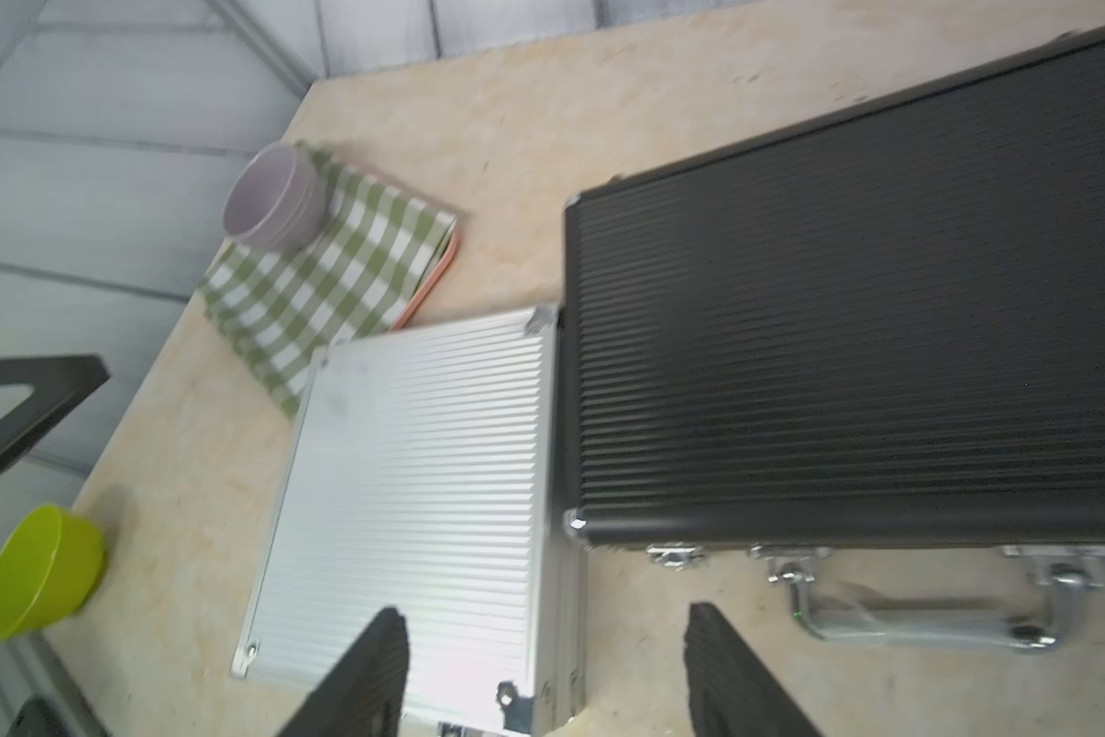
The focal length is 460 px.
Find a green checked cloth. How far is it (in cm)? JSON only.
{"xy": [333, 292], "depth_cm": 46.5}
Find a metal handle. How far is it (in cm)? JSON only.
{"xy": [922, 626], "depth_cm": 19.9}
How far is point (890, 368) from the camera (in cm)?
18.8
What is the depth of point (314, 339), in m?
0.45
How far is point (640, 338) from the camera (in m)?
0.24
